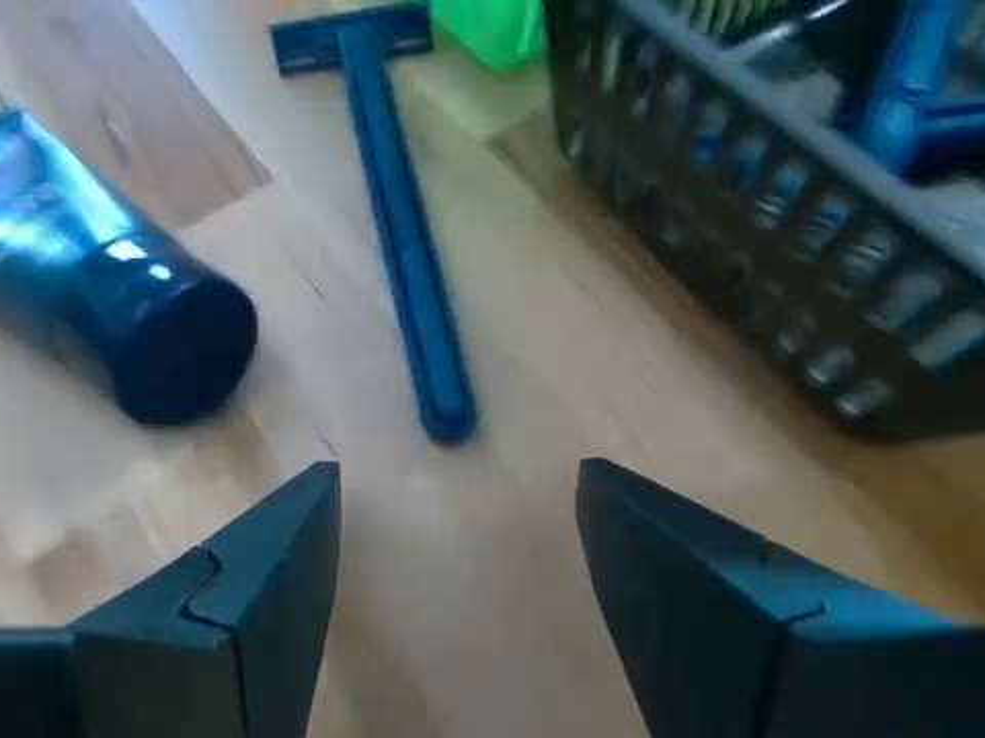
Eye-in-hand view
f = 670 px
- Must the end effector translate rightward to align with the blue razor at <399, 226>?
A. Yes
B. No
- B. No
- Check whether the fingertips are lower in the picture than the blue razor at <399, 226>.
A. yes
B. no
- A. yes
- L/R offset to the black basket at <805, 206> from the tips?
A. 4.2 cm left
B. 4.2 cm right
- B. 4.2 cm right
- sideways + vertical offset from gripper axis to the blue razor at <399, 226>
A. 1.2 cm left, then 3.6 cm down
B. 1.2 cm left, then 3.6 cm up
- B. 1.2 cm left, then 3.6 cm up
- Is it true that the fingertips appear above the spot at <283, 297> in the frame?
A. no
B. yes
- A. no
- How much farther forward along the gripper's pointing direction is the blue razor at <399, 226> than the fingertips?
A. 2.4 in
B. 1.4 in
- B. 1.4 in
